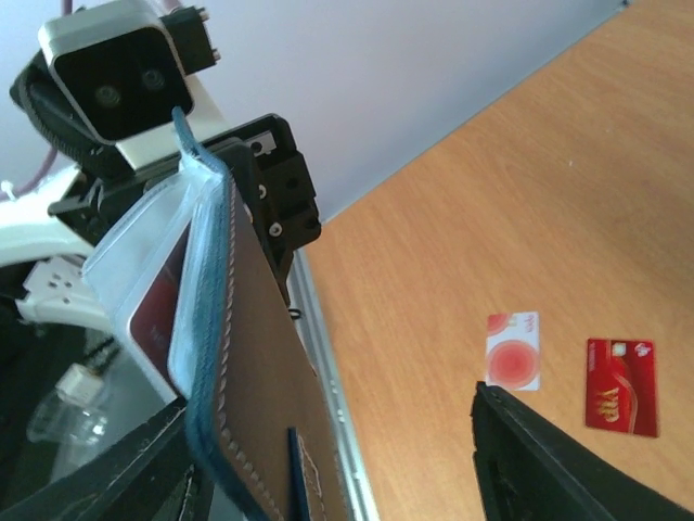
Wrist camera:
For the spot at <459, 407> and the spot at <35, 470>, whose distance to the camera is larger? The spot at <35, 470>.
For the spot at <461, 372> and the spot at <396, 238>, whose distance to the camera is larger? The spot at <396, 238>.
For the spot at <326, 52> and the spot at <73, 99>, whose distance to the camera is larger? The spot at <326, 52>.
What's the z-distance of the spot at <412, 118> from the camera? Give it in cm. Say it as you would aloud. Seventy-five centimetres.
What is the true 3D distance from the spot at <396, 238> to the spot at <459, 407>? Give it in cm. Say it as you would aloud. Twenty-seven centimetres.
